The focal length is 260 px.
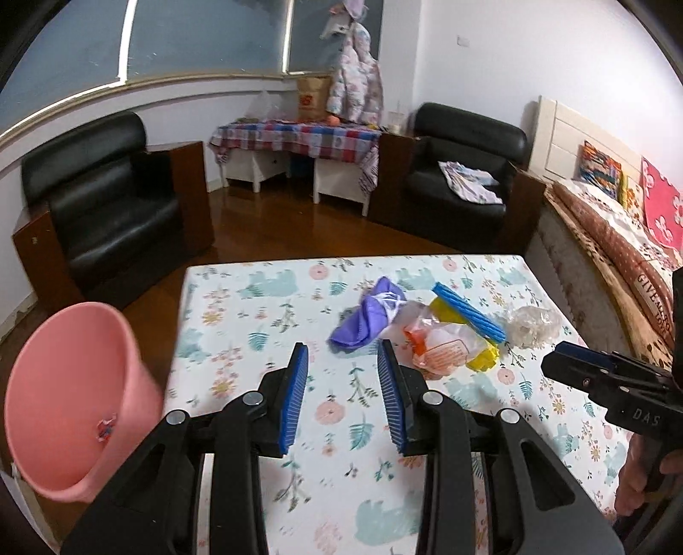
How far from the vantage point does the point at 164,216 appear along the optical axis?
856 mm

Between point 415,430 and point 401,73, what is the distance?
206.8 centimetres

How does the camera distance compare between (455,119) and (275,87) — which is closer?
(455,119)

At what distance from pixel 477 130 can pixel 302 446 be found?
186.5cm

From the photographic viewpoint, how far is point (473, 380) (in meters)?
0.22

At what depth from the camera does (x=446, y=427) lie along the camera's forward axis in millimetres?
65

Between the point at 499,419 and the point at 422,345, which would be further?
the point at 422,345

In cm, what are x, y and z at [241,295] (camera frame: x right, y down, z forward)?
(-11.3, 1.6, 27.8)

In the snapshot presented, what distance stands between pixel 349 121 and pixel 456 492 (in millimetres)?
1960

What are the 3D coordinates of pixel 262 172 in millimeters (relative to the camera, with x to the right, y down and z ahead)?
(-609, -827, 1820)

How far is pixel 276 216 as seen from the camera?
1.53 metres

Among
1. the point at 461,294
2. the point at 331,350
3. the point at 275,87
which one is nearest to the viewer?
the point at 331,350

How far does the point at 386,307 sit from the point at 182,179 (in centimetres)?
104.5

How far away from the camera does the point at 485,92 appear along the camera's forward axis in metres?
1.29

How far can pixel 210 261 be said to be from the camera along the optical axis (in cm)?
112.6

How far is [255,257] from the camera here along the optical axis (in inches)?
46.62

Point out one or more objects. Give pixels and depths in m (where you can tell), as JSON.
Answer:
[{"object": "black armchair", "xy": [115, 205]}, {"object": "wooden floor", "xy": [299, 231], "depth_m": 1.404}, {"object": "bed", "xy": [619, 239]}, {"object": "floral table", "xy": [265, 325], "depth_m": 0.255}, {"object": "orange-and-clear bag", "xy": [444, 348]}, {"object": "chequered side table", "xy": [299, 137], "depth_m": 1.420}]

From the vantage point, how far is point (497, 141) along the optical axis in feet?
4.32
